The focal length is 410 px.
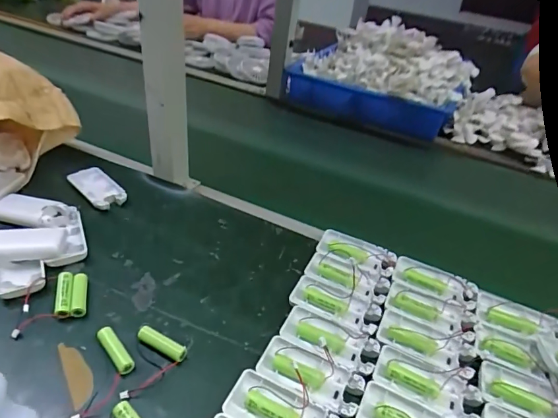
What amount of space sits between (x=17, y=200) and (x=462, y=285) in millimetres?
556

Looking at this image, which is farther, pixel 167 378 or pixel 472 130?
pixel 472 130

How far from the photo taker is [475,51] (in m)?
1.02

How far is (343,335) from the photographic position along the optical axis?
0.41 m

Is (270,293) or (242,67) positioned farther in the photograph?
(242,67)

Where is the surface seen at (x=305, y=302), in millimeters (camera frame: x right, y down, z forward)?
(28, 102, 447)

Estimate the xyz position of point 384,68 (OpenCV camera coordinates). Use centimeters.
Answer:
(23.9, -31.8, 93.2)

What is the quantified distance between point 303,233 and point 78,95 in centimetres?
62.4

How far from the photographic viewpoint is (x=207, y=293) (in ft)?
1.49

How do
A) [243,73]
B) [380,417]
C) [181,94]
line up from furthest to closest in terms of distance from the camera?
[243,73]
[181,94]
[380,417]

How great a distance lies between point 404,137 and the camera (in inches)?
31.90

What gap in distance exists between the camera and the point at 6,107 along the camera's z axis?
1.676ft

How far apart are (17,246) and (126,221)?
12.7 cm

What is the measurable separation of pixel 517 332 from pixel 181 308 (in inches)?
14.11

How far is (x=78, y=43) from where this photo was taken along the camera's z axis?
107.1 cm

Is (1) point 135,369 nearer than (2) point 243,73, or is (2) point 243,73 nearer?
(1) point 135,369

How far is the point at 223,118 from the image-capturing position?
2.847ft

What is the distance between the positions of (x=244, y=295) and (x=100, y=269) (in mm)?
164

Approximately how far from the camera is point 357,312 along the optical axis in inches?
17.58

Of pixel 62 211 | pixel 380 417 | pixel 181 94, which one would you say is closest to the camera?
pixel 380 417

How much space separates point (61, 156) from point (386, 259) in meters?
0.50

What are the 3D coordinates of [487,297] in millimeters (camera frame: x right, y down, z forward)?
(242, 102, 478)

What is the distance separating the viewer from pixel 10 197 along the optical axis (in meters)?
0.53
